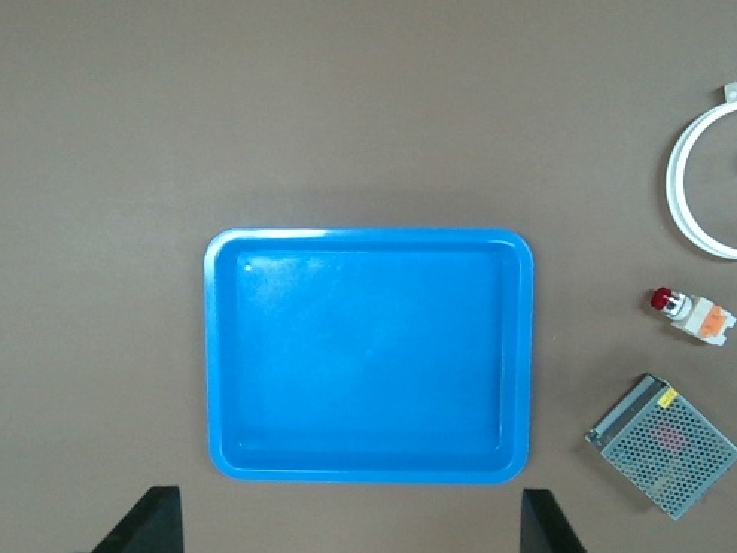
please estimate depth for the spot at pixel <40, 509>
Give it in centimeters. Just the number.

64.2

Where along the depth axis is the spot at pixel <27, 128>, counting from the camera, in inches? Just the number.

24.7

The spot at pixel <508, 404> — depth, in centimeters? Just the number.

59.7

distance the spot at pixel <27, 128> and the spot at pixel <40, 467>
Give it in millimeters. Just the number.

368

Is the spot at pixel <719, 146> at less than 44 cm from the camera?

No

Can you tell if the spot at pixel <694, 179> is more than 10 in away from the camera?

Yes

